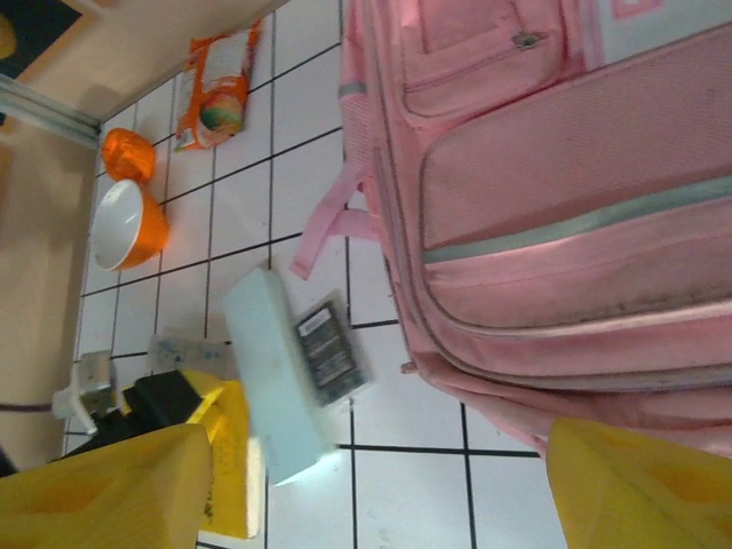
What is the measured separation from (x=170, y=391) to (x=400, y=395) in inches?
7.32

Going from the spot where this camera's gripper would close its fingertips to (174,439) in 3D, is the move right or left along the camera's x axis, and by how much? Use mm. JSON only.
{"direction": "left", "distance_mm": 37}

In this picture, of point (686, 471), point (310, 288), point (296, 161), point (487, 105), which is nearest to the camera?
point (686, 471)

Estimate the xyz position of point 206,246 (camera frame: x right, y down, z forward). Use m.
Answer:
(-0.189, -0.039, 0.536)

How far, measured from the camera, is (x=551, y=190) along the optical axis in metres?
0.26

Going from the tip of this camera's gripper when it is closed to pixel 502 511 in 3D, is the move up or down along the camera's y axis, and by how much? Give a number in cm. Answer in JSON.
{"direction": "down", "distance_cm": 12.2}

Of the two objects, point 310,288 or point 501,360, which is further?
point 310,288

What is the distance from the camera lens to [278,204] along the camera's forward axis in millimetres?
479

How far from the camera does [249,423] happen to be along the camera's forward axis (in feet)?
1.38

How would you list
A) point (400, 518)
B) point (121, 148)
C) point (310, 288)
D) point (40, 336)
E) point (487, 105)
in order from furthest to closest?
point (40, 336)
point (121, 148)
point (310, 288)
point (400, 518)
point (487, 105)

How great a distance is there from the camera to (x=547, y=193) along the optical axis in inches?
10.15

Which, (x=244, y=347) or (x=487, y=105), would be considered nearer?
(x=487, y=105)

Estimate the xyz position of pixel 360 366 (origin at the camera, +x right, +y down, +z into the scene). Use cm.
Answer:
(-0.4, 7.4, 38.2)

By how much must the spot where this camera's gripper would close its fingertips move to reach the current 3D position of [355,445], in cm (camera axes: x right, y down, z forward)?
(-1.1, 10.3, 28.1)

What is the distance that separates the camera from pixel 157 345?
553mm

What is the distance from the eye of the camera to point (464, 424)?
0.33 metres

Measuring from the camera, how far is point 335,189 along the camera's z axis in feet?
1.43

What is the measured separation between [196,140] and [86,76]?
0.30 m

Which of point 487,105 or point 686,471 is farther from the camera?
point 487,105

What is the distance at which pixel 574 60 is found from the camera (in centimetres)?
27.8

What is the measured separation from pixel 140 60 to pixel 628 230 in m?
0.71

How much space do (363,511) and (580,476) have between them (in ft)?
1.05

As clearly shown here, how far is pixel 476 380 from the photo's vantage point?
0.27 metres

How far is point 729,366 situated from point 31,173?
920 millimetres

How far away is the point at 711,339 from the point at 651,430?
0.168 feet

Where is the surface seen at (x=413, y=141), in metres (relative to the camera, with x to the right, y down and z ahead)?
(0.035, -0.101, 0.331)

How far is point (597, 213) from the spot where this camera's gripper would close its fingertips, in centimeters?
19.4
